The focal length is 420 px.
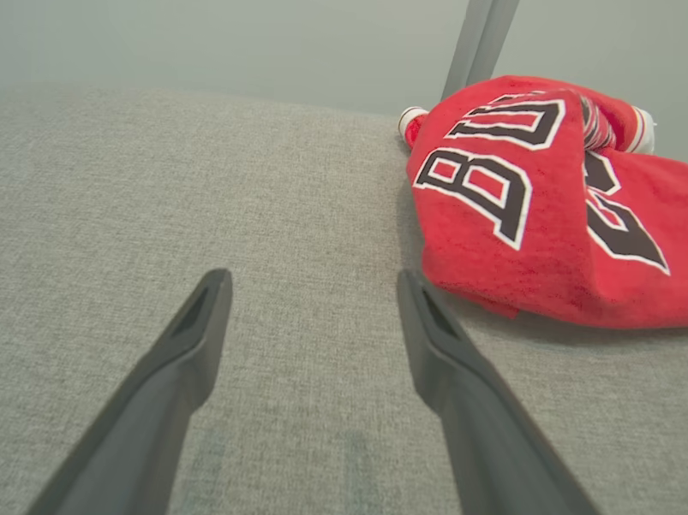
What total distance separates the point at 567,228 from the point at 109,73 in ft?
2.326

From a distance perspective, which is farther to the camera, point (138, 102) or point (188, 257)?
point (138, 102)

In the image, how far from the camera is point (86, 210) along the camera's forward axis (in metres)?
0.206

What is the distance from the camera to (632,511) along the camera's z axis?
142 millimetres

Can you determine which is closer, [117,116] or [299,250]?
[299,250]

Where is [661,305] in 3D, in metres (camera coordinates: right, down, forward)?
(0.129, 0.020, 0.180)

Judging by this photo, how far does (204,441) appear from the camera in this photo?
0.134 m

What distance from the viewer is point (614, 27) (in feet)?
2.005

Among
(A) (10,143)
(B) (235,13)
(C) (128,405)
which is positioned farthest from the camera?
(B) (235,13)

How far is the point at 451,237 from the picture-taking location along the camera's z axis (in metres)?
0.179

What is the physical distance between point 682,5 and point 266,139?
64.9 centimetres

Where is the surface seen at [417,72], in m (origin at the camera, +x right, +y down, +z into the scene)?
(0.110, -0.281, 0.643)

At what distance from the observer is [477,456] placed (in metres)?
0.067

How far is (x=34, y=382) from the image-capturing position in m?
0.137

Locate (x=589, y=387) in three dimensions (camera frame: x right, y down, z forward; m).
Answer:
(0.097, 0.052, 0.174)

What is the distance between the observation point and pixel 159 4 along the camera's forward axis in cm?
56.7

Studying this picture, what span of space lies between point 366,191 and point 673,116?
693mm

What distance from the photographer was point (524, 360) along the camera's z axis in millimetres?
178

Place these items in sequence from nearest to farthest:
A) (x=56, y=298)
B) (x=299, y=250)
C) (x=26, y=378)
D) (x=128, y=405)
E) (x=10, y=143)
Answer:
(x=128, y=405) < (x=26, y=378) < (x=56, y=298) < (x=299, y=250) < (x=10, y=143)

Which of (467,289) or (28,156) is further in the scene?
(28,156)

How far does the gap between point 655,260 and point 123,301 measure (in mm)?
226

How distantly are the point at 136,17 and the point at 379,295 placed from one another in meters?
0.621

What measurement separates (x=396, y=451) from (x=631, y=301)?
109 millimetres
